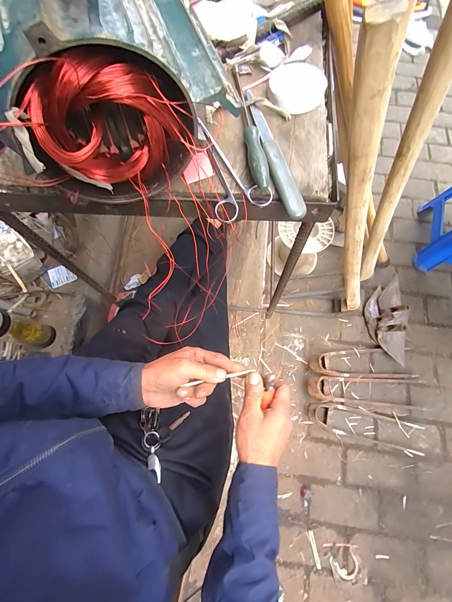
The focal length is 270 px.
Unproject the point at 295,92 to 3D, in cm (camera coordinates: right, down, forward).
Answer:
(10.0, -30.1, 38.4)

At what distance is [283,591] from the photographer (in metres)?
0.84

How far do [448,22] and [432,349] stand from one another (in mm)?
1143

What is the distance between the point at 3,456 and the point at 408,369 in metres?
1.25

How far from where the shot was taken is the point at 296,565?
2.872ft

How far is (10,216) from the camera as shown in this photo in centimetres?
45.0

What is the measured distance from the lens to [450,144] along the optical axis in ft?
4.78

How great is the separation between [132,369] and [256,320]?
610 mm

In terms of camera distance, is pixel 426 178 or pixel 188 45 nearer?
pixel 188 45

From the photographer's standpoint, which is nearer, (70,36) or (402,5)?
(70,36)

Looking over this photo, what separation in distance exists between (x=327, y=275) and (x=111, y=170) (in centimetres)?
104.3

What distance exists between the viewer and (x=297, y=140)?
1.221 ft

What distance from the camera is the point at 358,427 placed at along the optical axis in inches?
39.53

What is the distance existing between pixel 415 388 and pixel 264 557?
1.04m

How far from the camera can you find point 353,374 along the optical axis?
1.05 meters

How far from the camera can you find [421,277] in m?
1.20

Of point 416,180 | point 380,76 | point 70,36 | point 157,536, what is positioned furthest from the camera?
point 416,180

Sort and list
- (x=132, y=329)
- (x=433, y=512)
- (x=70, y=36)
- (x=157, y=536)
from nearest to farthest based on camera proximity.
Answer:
(x=70, y=36)
(x=157, y=536)
(x=132, y=329)
(x=433, y=512)

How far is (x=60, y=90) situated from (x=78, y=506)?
1.134 feet

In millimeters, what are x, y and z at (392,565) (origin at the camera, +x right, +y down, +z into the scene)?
(552, 875, 883)

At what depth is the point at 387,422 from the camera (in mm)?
1014

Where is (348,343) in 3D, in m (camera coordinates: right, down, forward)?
(0.505, 0.174, 1.098)

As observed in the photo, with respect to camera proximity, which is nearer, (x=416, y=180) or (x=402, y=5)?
(x=402, y=5)
